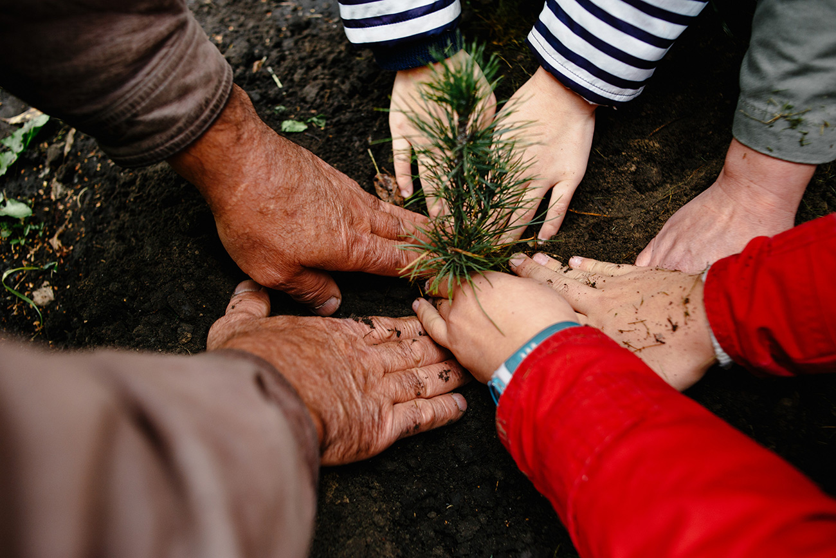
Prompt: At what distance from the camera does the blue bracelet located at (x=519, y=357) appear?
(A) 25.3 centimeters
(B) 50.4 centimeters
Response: A

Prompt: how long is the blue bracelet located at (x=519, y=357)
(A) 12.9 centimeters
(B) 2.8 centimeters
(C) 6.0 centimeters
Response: C

